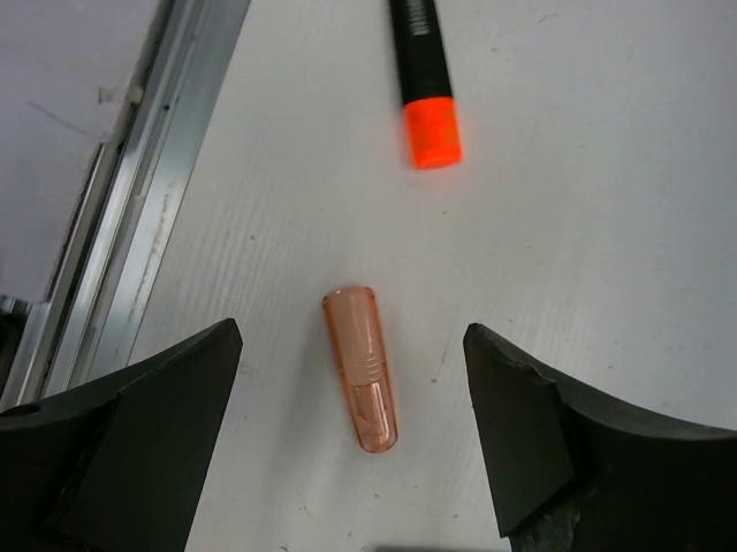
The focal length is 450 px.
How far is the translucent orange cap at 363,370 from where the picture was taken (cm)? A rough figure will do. From the viewpoint of this photo, the translucent orange cap at 363,370 is 22 centimetres away.
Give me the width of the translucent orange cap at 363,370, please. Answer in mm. The real width of the translucent orange cap at 363,370 is roughly 24 millimetres.
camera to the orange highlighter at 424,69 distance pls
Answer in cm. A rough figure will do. In camera coordinates, the orange highlighter at 424,69 has a depth of 22 centimetres.
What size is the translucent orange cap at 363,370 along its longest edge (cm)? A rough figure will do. The maximum extent of the translucent orange cap at 363,370 is roughly 8 centimetres.
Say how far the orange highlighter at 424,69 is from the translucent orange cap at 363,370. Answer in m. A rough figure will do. The actual distance between the orange highlighter at 424,69 and the translucent orange cap at 363,370 is close to 0.15 metres.
